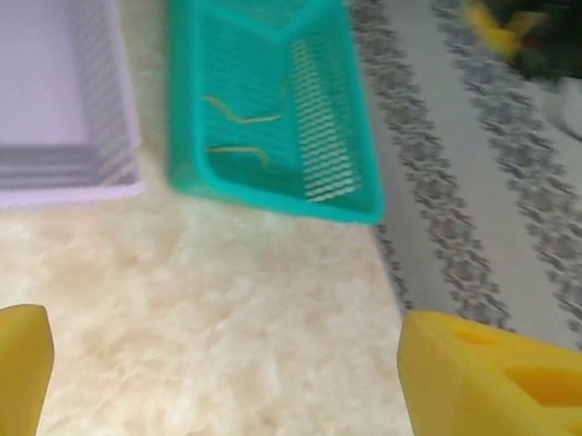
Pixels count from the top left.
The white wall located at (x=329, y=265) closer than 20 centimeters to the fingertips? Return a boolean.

There isn't a white wall in this view.

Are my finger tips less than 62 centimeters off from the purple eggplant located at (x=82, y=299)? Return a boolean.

I can't spot any purple eggplant.

